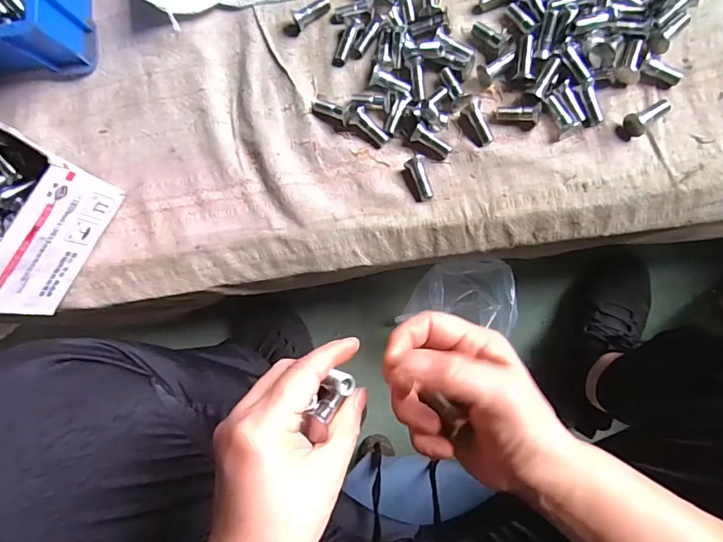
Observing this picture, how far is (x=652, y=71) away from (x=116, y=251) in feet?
1.582

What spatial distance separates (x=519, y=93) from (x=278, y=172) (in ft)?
0.709

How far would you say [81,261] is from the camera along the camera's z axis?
417mm

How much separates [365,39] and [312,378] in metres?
0.305

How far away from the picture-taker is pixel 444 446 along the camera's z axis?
251 mm

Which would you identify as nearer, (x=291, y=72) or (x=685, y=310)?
(x=291, y=72)

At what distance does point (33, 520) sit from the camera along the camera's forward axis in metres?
0.306

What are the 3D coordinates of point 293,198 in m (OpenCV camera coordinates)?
(-0.057, -0.063, 0.392)

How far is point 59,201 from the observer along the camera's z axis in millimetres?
365

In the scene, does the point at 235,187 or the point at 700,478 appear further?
the point at 235,187

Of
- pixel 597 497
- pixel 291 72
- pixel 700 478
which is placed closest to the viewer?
pixel 597 497

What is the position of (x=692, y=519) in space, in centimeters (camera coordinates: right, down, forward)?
(17.0, 12.7, 22.1)

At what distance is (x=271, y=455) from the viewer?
8.46 inches

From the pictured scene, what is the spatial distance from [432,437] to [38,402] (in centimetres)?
26.2

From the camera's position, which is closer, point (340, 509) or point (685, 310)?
point (340, 509)

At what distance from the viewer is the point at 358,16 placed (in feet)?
1.318

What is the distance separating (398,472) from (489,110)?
15.19 inches

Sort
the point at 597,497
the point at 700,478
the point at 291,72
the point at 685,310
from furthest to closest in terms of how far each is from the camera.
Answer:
the point at 685,310, the point at 291,72, the point at 700,478, the point at 597,497

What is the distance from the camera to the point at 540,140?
369 millimetres

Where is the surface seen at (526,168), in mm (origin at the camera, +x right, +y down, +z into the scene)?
(137, -85, 366)

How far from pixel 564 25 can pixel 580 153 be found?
103 millimetres

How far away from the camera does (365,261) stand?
40.3cm

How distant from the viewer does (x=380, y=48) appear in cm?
39.5
